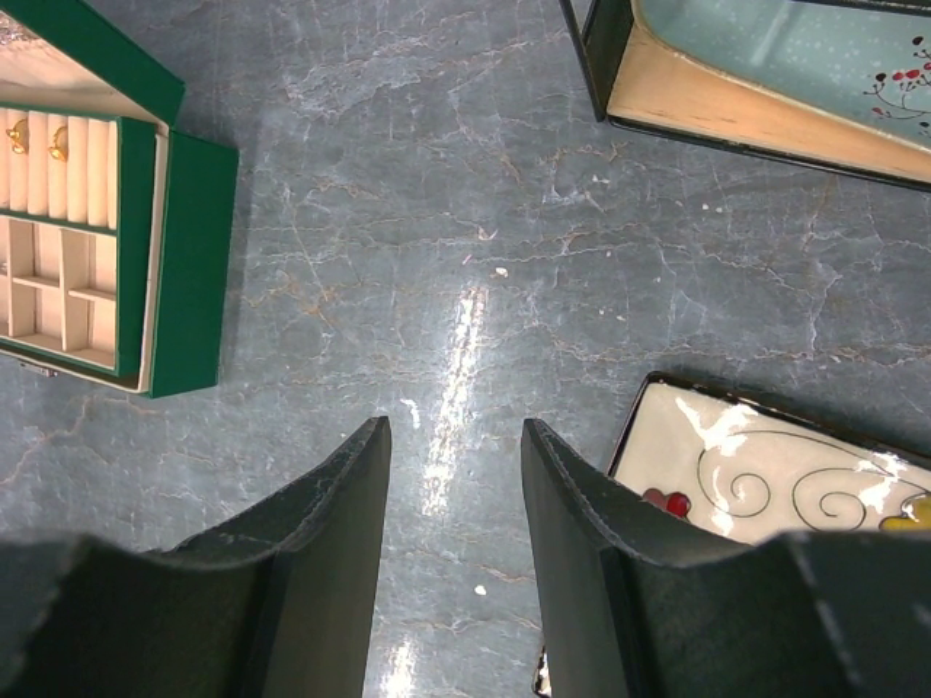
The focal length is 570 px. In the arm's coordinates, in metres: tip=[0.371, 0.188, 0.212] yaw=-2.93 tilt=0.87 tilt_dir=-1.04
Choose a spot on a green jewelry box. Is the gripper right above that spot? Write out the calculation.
Green jewelry box: pixel (118, 199)
Spot straight below the gripper: (573, 368)
Offset right in the image ≈ -0.247 m
Offset up in the image ≈ 0.100 m
Image right, in the arm's axes = (cos(yaw), sin(yaw)) = (cos(-2.93), sin(-2.93)) = (-0.978, -0.210)
Image up, in the arm's axes = (-sin(yaw), cos(yaw)) = (0.210, -0.978)
Move = offset right × image right + offset up × image up = -0.247 × (-0.978, -0.210) + 0.100 × (0.210, -0.978) = (0.263, -0.046) m
Target = tip + move = (0.371, 0.188) + (0.263, -0.046) = (0.634, 0.142) m
Distance to move = √(0.263² + (-0.046)²) = 0.267 m
Lined up (within 0.02 m)? 0.267 ≥ 0.02, so no
